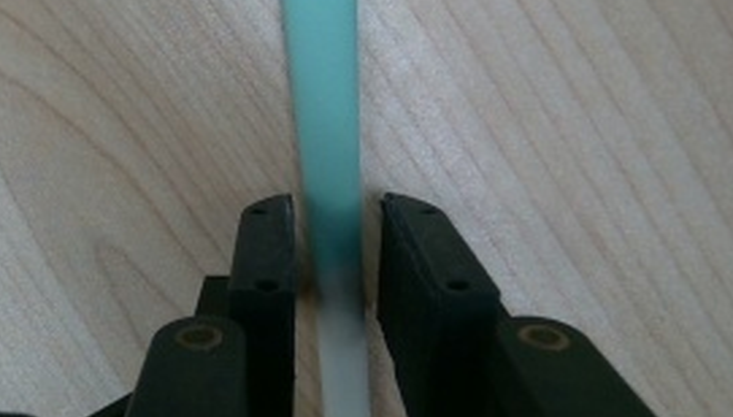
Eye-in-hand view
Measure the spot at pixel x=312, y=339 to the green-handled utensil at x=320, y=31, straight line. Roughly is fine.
5 cm

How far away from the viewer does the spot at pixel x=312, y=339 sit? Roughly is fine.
10 cm

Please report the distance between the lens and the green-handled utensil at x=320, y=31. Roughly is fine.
9 cm

